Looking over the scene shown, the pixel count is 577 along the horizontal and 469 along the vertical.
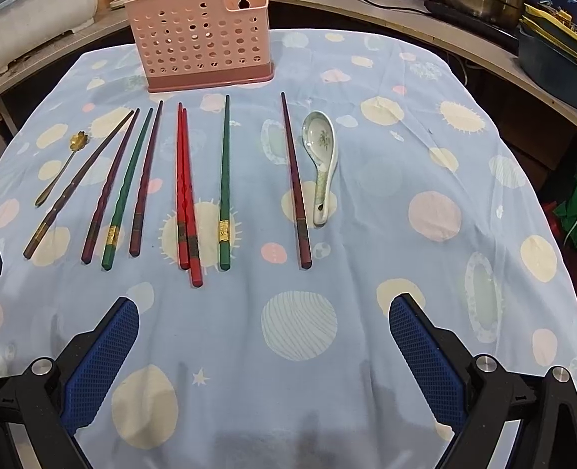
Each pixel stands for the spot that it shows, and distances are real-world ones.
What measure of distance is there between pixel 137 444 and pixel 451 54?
0.762 meters

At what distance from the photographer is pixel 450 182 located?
256mm

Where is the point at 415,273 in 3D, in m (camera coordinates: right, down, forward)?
(0.091, 0.028, 0.208)

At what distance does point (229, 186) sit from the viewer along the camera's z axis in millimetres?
264

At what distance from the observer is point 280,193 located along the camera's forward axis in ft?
0.847

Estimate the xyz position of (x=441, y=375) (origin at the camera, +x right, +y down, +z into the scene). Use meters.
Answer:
(0.044, 0.040, 0.074)

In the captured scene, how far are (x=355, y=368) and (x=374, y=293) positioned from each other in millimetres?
53

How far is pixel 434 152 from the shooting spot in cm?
28.0

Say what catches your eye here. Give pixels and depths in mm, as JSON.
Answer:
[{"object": "ceramic spoon", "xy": [321, 163], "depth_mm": 279}, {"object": "worktop", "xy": [388, 278], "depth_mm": 207}, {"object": "pink holder", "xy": [204, 38], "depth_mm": 323}]

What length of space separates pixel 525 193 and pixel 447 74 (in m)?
0.240

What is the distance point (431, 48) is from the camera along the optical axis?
53.4 centimetres

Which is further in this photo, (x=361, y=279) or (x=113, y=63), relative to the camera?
(x=113, y=63)

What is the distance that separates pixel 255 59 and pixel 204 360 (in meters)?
0.359

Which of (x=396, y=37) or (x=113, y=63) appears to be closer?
(x=113, y=63)

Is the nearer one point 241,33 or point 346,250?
point 346,250

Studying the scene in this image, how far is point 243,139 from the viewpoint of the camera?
11.87 inches

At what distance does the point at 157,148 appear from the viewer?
30.0 cm

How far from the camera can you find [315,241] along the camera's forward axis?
229 millimetres
